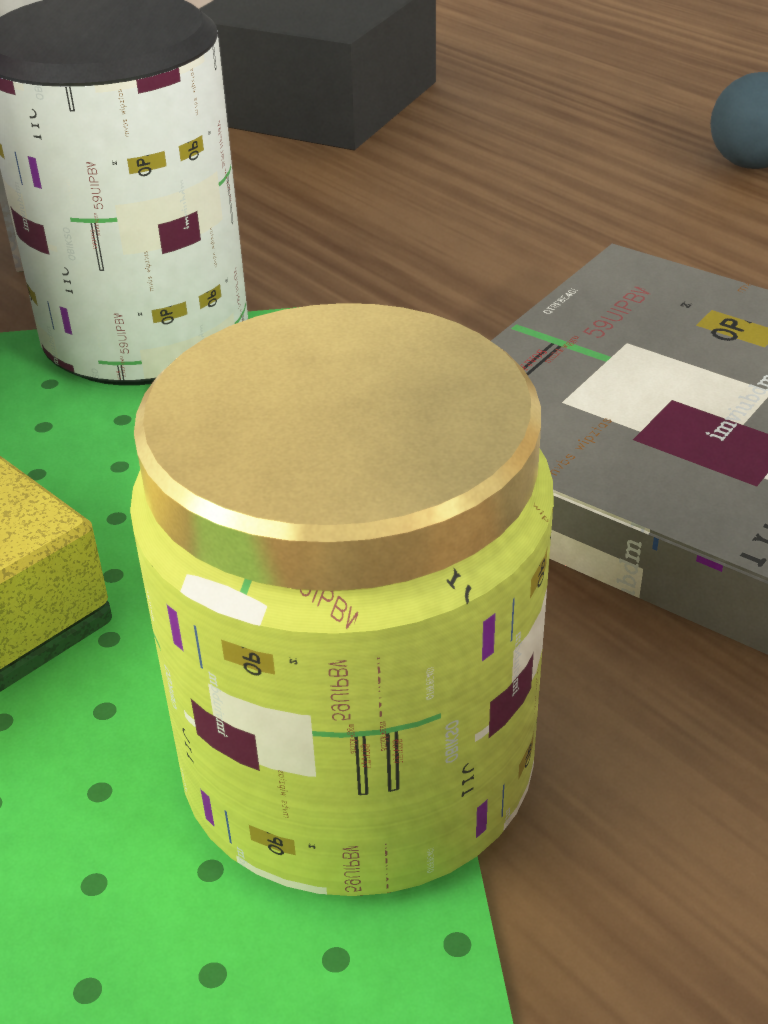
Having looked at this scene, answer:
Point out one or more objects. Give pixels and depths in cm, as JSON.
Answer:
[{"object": "box", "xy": [323, 65], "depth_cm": 56.4}, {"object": "can", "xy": [120, 181], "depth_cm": 38.5}]

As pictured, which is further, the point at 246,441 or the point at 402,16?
the point at 402,16

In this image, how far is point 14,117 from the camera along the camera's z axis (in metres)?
0.38

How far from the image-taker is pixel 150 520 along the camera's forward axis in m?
0.24

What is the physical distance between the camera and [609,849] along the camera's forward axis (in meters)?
0.29

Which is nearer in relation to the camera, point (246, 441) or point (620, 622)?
point (246, 441)

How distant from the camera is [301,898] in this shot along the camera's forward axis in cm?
27.8

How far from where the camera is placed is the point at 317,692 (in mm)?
231

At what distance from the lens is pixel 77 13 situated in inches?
15.73

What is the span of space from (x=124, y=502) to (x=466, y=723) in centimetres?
17.3

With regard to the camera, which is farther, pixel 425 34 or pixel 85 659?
pixel 425 34

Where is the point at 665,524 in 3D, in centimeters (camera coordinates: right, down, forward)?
(7.4, 0.3, 33.5)

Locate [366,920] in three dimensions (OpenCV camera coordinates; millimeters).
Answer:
(-4, 87, 273)

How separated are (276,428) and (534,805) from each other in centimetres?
11.8

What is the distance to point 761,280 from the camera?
0.48 metres

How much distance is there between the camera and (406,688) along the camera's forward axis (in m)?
0.23

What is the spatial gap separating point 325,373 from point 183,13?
20.3 centimetres

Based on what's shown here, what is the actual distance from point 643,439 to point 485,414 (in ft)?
0.46
